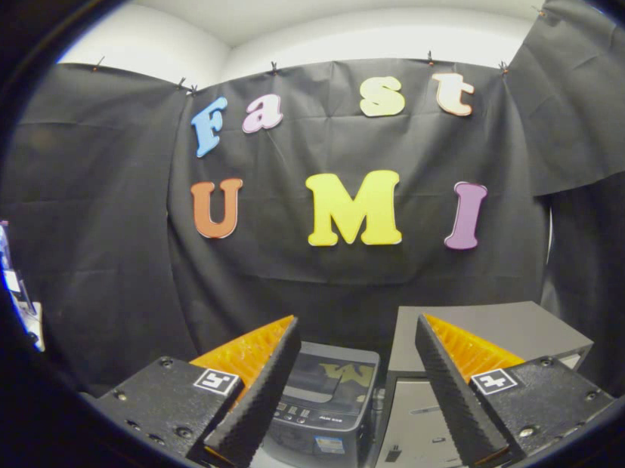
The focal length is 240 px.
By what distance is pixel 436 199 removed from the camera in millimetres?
571

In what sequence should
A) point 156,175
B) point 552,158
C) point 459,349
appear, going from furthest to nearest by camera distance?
point 156,175 > point 552,158 > point 459,349

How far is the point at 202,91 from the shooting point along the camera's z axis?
0.809 metres

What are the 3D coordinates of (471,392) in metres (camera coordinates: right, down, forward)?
(0.052, 0.068, 0.054)

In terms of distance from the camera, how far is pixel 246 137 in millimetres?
741

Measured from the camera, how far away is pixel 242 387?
0.235ft

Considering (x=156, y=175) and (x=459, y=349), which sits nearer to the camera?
(x=459, y=349)

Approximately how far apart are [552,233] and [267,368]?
0.805 meters

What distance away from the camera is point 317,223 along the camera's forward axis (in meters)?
0.673

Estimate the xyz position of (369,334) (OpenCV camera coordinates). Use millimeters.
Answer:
(154, 344, 654)

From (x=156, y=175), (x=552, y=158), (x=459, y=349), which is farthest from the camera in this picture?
(x=156, y=175)

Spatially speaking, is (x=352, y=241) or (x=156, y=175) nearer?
(x=352, y=241)

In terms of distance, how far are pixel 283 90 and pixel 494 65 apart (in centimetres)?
76.0

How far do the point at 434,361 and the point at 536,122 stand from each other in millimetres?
843

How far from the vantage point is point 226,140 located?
2.527 feet

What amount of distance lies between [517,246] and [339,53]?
931 millimetres

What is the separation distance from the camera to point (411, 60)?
21.26 inches

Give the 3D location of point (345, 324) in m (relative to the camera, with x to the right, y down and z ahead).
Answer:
(0.088, 0.312, 0.676)

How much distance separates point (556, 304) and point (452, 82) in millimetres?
872

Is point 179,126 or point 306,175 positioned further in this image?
point 179,126

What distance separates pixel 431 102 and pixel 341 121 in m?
0.278

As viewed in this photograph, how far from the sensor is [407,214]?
1.965 feet

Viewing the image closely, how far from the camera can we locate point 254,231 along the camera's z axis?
2.460 ft
